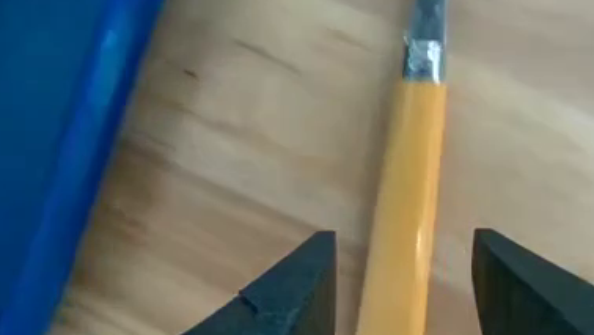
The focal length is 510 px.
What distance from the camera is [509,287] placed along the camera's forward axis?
0.266ft

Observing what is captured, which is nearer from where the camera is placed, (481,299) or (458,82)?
(481,299)

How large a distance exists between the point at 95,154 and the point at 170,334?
0.196 feet

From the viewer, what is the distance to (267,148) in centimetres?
14.4

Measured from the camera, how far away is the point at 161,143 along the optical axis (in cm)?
14.8

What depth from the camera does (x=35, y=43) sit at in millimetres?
146

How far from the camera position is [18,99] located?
14.9 centimetres

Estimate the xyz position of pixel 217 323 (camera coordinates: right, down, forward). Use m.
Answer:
(-0.010, 0.020, 0.067)

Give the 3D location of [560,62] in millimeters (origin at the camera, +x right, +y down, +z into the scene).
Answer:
(70, -28, 128)

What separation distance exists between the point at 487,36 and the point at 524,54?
11 mm

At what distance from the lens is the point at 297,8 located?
5.39 inches

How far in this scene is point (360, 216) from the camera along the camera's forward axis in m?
0.142

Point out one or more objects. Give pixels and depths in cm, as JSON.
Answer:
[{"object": "spoon", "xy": [403, 225], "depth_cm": 13.4}]

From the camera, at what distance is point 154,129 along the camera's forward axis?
14.8 centimetres

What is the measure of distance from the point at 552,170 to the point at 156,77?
0.112m

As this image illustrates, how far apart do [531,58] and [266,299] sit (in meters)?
0.099

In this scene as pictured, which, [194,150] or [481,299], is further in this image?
[194,150]
